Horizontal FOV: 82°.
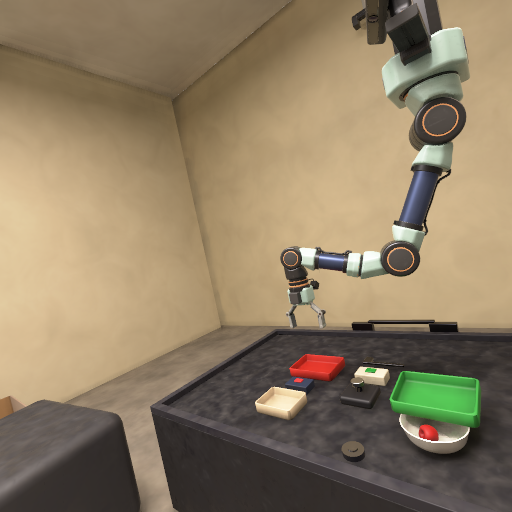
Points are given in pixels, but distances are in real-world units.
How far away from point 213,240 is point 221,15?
2.246 meters

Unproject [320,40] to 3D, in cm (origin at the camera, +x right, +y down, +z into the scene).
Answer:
(55.2, -184.5, 250.0)

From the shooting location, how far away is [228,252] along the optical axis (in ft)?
11.710

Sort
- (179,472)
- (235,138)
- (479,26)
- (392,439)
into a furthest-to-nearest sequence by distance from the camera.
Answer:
(235,138) > (479,26) > (179,472) > (392,439)

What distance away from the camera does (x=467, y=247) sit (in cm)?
208.8

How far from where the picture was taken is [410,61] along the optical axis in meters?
0.697

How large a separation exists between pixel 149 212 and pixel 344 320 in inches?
92.03

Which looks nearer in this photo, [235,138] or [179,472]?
[179,472]

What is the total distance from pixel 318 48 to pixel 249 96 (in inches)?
31.72

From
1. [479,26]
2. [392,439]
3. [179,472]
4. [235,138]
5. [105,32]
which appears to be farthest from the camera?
[235,138]

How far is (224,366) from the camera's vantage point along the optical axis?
4.520 feet

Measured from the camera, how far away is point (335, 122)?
99.55 inches

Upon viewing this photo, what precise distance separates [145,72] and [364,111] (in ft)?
7.662

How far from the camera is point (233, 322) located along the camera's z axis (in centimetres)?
370.5

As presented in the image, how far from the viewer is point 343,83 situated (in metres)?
2.438

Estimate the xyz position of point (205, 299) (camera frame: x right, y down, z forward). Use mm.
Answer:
(-631, 543, 3647)

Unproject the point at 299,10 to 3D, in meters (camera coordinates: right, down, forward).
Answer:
(0.383, -2.163, 2.572)

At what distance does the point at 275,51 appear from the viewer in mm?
2774

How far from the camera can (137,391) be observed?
7.524ft

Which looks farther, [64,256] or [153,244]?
[153,244]

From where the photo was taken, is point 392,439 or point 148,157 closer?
point 392,439

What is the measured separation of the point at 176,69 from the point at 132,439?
343.5 cm

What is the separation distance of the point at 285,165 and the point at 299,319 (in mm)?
1586
